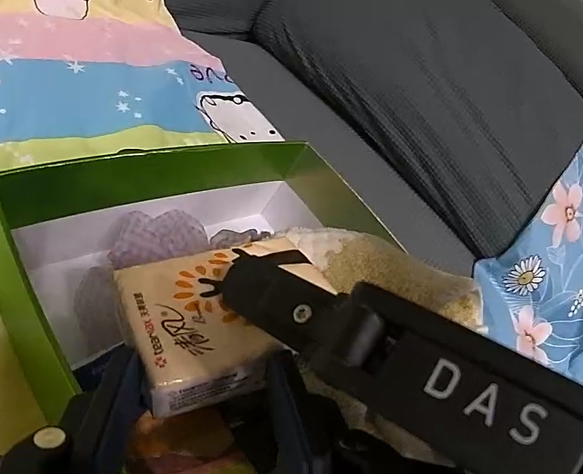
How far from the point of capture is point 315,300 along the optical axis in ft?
0.346

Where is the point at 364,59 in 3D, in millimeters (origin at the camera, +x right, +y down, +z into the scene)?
(119, -266, 587)

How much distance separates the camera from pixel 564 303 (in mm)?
529

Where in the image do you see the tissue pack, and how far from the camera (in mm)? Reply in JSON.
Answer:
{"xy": [203, 335], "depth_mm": 121}

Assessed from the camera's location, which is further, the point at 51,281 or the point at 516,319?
the point at 516,319

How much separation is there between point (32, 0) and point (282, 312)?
473mm

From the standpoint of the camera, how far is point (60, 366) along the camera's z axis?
0.323 feet

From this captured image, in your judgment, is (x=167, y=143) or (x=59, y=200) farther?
(x=167, y=143)

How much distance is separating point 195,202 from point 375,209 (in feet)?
0.929

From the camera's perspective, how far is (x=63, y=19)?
37.3 centimetres

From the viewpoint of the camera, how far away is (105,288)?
0.650 feet

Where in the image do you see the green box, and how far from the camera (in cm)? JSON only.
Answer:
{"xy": [26, 281], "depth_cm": 10.8}

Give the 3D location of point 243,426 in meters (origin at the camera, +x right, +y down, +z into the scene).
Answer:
(-0.016, 0.070, 0.144)

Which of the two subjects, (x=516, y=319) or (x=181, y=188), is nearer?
(x=181, y=188)

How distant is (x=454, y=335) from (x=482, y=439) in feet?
0.059

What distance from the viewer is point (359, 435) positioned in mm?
79

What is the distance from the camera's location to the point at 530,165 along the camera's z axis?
1.722ft

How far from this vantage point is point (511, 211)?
0.529 meters

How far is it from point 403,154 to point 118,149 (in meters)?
0.424
